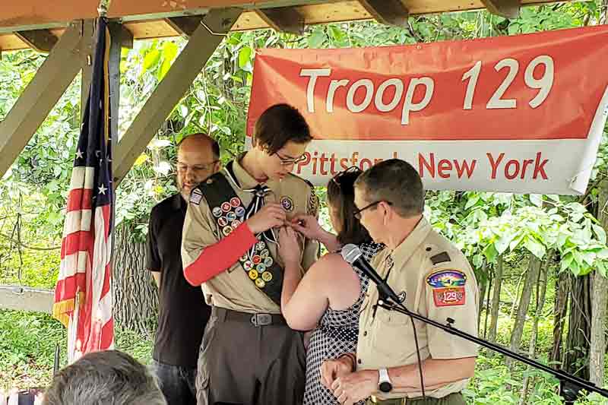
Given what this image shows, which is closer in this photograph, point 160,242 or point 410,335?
point 410,335

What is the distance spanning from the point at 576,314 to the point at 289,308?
164 inches

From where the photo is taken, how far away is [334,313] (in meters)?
2.73

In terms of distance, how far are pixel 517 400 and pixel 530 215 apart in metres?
1.79

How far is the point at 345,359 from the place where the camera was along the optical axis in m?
2.62

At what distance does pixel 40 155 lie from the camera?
7.62 m

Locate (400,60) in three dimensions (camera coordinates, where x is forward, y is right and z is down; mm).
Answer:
(3580, 444, -652)

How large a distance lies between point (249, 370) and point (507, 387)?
4016mm

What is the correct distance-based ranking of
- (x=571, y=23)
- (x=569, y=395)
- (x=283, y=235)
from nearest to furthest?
(x=569, y=395) < (x=283, y=235) < (x=571, y=23)

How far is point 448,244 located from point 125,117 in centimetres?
478

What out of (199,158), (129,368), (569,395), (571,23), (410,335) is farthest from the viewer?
(571,23)

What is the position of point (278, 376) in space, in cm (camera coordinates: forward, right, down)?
(293, -10, 65)

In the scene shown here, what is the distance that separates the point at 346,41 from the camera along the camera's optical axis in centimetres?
589

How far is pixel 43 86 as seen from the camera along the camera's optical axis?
357 cm

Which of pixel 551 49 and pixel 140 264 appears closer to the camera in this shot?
pixel 551 49

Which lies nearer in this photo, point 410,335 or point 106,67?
point 410,335

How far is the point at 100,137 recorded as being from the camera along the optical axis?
3.15 meters

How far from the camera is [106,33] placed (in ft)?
10.8

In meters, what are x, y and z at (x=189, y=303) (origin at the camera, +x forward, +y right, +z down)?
(3.32, -0.49, 0.43)

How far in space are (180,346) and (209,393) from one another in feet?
1.20

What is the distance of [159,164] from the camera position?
630 centimetres

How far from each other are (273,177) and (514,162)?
1020 mm

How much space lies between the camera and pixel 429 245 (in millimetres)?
2457
